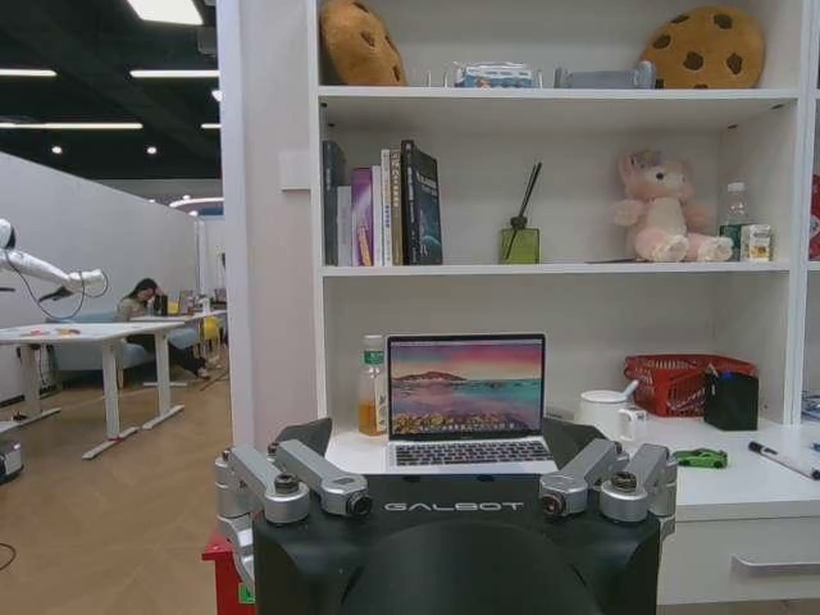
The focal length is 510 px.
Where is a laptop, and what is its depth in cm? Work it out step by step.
Position in the image: (464, 401)
Endpoints: (388, 403), (543, 403)
Apparent span = 543 − 388 = 155 px
Actual span ≈ 29.3 cm
Distance from the camera = focal length × actual span / apparent span = 510 × 29.3 / 155 = 96.4 cm
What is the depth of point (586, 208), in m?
1.230
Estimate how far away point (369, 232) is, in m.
1.043
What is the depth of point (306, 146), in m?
1.195
